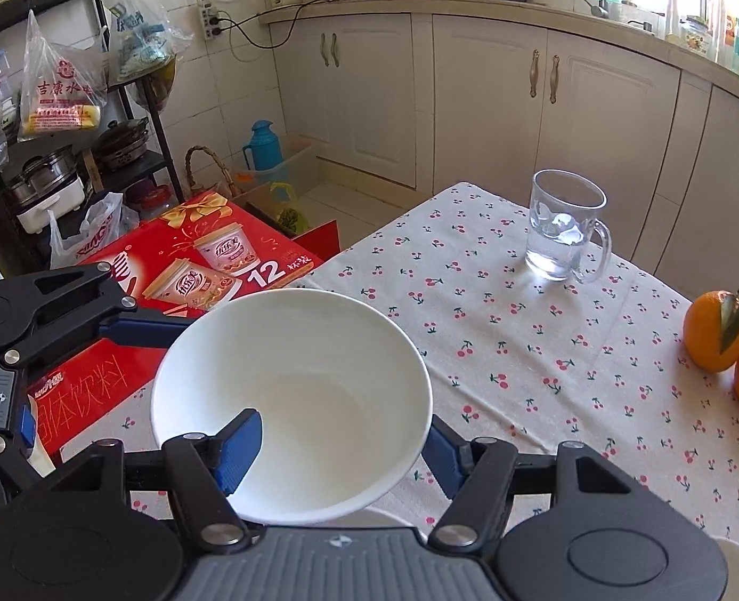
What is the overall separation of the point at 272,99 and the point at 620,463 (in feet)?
6.146

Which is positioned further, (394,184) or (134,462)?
(394,184)

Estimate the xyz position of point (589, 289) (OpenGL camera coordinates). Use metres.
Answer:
(0.236, 0.015, -0.381)

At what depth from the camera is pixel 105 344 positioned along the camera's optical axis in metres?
0.384

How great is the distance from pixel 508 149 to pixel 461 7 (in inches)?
18.06

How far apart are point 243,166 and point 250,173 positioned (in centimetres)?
17.4

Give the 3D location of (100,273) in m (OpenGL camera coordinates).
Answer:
(-0.128, 0.015, -0.159)

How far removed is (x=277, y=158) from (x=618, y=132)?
4.195ft

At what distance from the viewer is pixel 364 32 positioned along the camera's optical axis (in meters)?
1.175

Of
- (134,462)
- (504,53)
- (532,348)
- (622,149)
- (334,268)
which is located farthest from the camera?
(504,53)

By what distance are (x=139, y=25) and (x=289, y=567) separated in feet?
4.033

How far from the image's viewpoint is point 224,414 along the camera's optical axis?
0.489 ft

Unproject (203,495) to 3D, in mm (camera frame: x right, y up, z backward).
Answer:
(-31, -36, -63)

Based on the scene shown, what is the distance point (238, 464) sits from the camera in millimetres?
106

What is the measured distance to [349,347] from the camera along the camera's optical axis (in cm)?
16.2

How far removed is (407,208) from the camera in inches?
60.99

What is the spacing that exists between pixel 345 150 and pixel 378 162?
18.4 cm

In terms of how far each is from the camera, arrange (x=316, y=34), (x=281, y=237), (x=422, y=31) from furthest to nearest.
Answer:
(x=316, y=34) → (x=422, y=31) → (x=281, y=237)

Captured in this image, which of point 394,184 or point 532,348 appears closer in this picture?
point 532,348

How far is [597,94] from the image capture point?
2.648 ft

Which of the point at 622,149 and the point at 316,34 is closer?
the point at 622,149

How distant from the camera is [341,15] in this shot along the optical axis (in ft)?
3.865

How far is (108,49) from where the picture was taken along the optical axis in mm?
771
